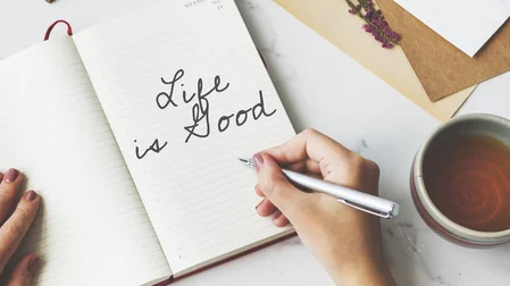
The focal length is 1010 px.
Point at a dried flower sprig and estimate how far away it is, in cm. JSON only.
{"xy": [364, 9], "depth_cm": 86.6}
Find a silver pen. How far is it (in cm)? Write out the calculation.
Location: (339, 193)
Edges: (239, 159), (398, 212)
Apparent size = sqrt((398 - 239)^2 + (212 - 159)^2) = 168 px
Real size: about 12.2 cm
Depth = focal length * real size / apparent size = 1010 * 12.2 / 168 = 73.3 cm
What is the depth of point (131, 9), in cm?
87.1
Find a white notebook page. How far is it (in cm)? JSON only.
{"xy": [59, 168], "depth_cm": 81.6}
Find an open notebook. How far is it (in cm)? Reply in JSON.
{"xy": [119, 148], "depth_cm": 82.1}
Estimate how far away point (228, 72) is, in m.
0.843
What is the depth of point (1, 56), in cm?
86.5
